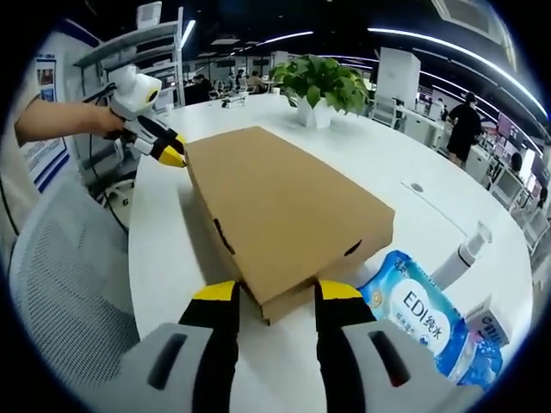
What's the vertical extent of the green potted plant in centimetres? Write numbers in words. Twenty-six centimetres
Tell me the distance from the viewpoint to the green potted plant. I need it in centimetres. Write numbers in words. Fifty-one centimetres
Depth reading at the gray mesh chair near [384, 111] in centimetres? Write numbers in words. Two hundred forty-seven centimetres
